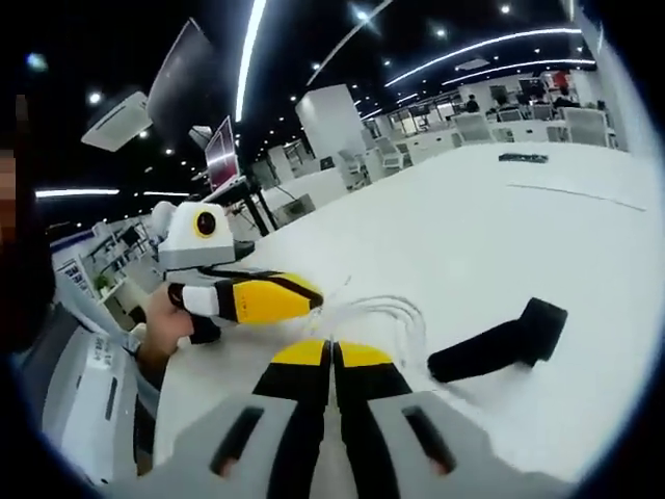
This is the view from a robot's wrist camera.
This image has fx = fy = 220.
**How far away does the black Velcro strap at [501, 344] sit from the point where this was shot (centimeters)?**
6.6

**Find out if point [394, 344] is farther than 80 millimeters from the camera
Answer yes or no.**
yes

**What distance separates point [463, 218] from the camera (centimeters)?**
24.7

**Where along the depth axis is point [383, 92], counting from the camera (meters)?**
4.638

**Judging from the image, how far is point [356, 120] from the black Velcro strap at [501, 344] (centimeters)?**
523.1

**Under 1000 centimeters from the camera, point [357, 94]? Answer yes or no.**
yes

